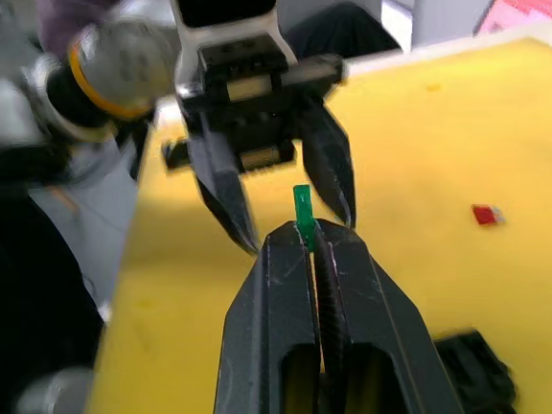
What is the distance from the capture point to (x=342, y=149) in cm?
16.2

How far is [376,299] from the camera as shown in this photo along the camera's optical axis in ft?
0.22

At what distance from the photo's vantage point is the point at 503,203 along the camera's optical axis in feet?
0.97

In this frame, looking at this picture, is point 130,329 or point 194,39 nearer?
point 194,39

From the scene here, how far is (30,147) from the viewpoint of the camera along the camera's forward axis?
0.915 ft

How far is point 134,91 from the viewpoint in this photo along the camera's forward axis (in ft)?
0.83

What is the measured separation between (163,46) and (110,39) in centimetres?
3.4

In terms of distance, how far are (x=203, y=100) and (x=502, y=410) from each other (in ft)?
0.65

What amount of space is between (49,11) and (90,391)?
36.66 inches

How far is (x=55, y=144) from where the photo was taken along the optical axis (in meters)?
0.29

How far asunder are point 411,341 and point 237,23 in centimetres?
15.8

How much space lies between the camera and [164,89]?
0.838ft

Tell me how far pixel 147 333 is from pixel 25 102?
7.69 inches

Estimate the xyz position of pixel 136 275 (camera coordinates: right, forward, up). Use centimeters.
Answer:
(-11.3, 30.3, -5.5)

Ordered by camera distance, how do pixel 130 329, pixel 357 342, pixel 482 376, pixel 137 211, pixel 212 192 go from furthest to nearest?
pixel 137 211, pixel 130 329, pixel 482 376, pixel 212 192, pixel 357 342

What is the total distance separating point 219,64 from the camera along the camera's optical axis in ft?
0.52

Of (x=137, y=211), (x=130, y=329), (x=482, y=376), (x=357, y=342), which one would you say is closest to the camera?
(x=357, y=342)

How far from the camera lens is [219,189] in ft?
0.47

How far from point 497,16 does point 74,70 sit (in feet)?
3.74

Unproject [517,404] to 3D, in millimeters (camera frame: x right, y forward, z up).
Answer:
(125, 193, -102)

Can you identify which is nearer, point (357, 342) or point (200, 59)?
point (357, 342)

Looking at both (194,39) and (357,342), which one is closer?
(357,342)

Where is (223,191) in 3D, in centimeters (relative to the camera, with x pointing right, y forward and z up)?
(-2.0, 14.3, 0.6)
